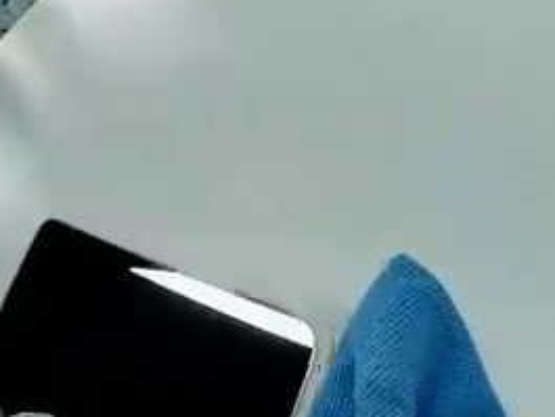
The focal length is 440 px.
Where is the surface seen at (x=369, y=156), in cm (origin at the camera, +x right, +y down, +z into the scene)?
(4.5, -2.6, 21.2)

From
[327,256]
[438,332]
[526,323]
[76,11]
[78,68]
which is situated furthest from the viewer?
[76,11]

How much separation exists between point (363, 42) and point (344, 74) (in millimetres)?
31

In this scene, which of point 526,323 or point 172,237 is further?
point 172,237

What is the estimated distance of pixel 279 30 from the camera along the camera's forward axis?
11.74 inches

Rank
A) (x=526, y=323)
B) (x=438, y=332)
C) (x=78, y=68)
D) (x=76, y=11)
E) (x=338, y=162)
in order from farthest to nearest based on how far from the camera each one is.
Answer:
1. (x=76, y=11)
2. (x=78, y=68)
3. (x=338, y=162)
4. (x=526, y=323)
5. (x=438, y=332)

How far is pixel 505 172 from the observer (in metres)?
0.180

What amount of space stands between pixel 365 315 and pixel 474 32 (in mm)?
207

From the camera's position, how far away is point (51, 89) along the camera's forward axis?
40.5cm

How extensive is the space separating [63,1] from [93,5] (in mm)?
167

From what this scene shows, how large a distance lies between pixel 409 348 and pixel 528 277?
0.088 metres

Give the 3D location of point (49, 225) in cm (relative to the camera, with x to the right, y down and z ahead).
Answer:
(-16.1, 0.9, 27.9)

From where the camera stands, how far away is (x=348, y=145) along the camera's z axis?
0.220m

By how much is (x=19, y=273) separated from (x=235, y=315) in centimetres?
18.2

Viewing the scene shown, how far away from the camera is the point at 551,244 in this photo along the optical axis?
0.511ft

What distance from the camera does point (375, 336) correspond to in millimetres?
102

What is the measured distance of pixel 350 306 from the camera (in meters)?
0.175

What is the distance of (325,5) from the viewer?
298 millimetres

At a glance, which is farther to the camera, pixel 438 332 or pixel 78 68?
pixel 78 68

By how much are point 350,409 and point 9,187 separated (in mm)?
359

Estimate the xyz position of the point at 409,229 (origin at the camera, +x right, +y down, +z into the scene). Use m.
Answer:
(0.057, 0.009, 0.183)

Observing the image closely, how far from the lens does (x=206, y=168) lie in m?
0.248

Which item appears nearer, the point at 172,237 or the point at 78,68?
the point at 172,237
